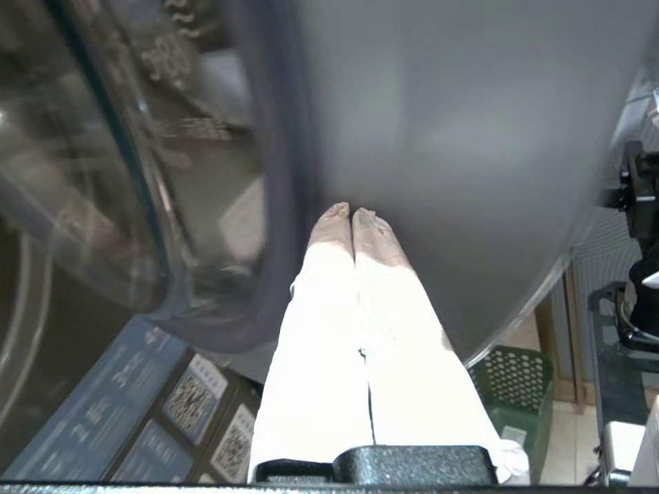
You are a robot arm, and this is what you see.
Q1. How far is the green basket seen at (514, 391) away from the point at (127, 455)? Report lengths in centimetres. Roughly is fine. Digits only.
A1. 134

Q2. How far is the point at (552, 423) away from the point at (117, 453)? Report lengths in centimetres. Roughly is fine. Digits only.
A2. 142

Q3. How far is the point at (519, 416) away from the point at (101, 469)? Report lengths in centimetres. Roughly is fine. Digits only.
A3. 141

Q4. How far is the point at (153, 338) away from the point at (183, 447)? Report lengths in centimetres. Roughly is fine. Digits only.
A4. 16

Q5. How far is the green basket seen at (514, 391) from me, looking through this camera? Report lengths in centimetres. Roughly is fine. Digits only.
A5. 152

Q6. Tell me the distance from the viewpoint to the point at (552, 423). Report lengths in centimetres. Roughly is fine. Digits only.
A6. 149

